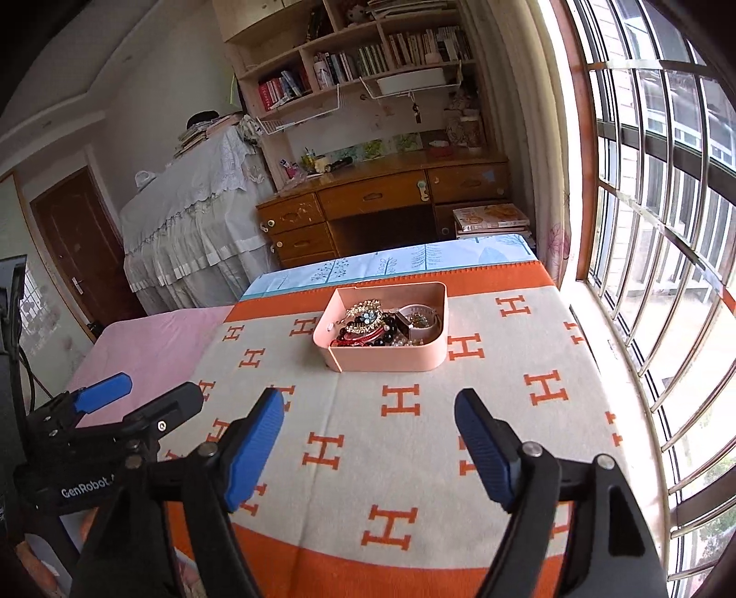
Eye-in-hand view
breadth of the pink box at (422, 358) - 18.2 cm
